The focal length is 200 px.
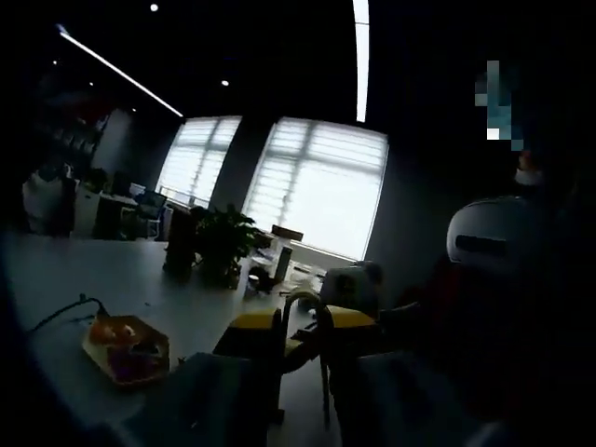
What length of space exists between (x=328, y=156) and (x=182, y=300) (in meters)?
2.437

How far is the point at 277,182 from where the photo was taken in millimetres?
2657

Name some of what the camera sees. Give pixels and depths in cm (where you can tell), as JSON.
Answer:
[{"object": "potted plant", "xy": [223, 247], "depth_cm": 83.7}, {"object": "tray", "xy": [93, 346]}, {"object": "table", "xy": [56, 279]}]

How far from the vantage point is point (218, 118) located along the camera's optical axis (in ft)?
9.947

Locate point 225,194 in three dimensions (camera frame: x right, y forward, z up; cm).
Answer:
(-116.3, 274.1, 40.2)

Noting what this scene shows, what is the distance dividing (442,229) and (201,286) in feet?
8.246

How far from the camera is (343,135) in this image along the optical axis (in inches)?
99.69

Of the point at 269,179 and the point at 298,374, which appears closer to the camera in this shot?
the point at 298,374

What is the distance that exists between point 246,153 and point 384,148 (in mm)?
2003

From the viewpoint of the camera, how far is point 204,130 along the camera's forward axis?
3.083m

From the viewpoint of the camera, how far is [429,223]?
2053 millimetres

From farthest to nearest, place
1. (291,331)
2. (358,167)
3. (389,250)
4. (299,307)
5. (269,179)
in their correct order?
(269,179) > (358,167) > (389,250) > (299,307) > (291,331)

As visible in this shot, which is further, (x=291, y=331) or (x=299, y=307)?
(x=299, y=307)

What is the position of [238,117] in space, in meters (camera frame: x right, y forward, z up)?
(-1.132, 2.938, 1.797)

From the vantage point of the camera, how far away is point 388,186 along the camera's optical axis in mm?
2243

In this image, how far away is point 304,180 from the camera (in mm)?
2591

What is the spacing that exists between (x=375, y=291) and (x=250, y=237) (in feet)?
2.588

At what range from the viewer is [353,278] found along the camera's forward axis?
0.234m
